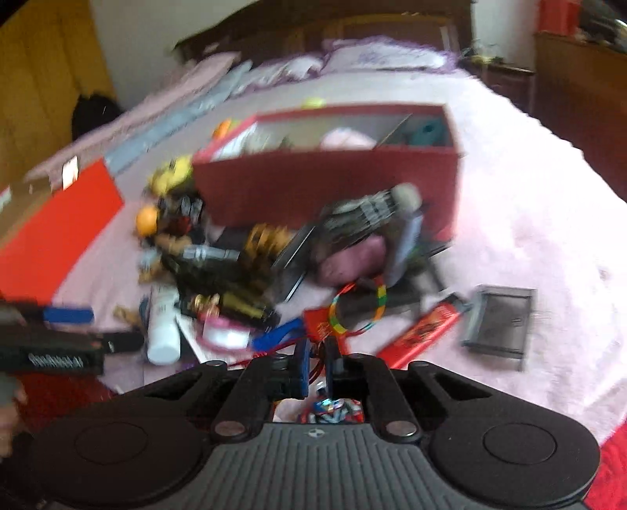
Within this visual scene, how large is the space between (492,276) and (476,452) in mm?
217

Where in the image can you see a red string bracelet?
(317,372)

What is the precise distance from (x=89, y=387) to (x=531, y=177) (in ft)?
1.955

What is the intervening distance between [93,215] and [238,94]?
1.265 meters

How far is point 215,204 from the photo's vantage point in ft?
1.050

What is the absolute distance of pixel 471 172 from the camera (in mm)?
348

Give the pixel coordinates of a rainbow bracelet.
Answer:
(379, 311)

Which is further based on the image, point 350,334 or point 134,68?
point 134,68

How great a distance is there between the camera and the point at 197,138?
2.529 feet

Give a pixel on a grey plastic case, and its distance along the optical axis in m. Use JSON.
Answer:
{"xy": [498, 318], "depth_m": 0.185}

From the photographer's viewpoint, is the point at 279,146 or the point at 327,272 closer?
the point at 327,272

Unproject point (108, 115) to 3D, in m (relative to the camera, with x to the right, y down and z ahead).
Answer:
(-1.799, -1.377, 1.776)

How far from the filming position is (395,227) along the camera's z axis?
225mm

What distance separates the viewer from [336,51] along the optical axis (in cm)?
135.3

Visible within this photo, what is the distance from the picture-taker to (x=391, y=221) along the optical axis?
0.742 feet

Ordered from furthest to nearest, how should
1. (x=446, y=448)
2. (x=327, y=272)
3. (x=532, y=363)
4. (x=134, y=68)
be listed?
(x=134, y=68) > (x=327, y=272) > (x=532, y=363) > (x=446, y=448)

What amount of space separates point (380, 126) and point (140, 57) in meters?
2.617

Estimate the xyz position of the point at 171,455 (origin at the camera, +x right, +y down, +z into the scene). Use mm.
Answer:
(-28, 35, 44)

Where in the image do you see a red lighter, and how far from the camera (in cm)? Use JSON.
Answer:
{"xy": [423, 334], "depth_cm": 18.8}

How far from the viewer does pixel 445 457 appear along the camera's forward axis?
4.5cm

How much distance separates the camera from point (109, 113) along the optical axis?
1.783m
